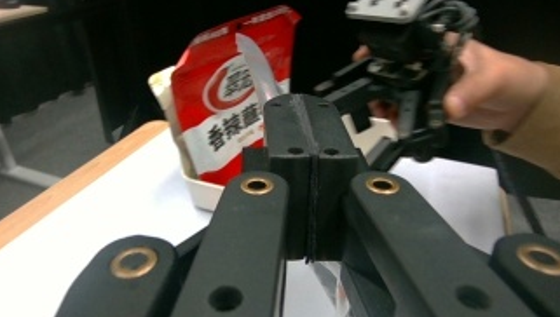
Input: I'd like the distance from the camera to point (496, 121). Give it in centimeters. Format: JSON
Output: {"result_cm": 32.3}
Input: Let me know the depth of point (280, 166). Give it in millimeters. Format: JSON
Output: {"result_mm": 89}
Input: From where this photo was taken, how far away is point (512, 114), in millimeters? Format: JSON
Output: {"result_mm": 316}
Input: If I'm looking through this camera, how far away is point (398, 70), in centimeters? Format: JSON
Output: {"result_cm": 29.7}
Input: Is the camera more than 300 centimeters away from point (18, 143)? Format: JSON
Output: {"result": false}
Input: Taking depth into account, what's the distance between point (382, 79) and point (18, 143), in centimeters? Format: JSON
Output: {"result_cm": 222.4}
